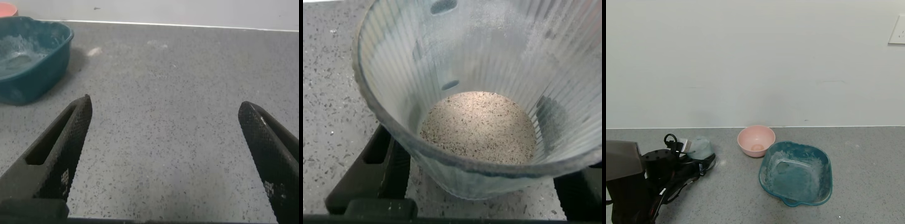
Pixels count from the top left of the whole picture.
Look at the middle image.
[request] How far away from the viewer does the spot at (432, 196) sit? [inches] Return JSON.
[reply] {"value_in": 5.6}
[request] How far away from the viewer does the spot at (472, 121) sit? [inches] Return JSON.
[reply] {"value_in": 6.2}
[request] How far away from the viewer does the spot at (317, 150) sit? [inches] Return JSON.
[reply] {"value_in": 6.3}
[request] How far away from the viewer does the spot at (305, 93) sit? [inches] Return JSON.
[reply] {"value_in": 7.4}
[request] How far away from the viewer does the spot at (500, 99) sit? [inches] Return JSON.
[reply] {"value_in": 6.5}
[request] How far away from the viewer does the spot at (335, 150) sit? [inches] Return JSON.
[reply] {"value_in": 6.3}
